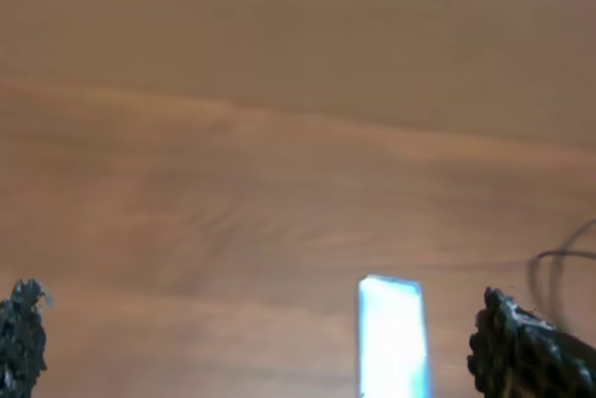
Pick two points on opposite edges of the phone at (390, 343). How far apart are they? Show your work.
Actual size ≈ 8.3 cm
Opposite edges: (358, 343), (426, 343)
Apparent size = 426 - 358 = 68 px
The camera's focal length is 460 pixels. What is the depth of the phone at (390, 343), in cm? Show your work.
Depth = focal length * actual size / apparent size = 460 * 8.3 / 68 = 56.1 cm
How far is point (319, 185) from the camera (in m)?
0.703
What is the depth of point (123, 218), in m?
0.625
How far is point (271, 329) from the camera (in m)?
0.541
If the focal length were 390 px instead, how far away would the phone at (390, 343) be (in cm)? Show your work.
Depth = focal length * actual size / apparent size = 390 * 8.3 / 68 = 47.6 cm
